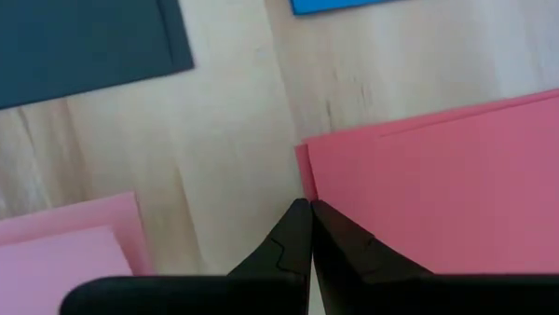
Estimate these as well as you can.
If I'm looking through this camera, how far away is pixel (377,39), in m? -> 0.115 m
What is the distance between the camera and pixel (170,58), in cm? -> 10.6 cm
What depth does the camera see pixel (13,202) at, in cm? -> 9.9 cm
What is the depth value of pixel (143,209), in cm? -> 10.4 cm
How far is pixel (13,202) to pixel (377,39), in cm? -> 13.9 cm
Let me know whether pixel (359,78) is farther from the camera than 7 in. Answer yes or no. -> No
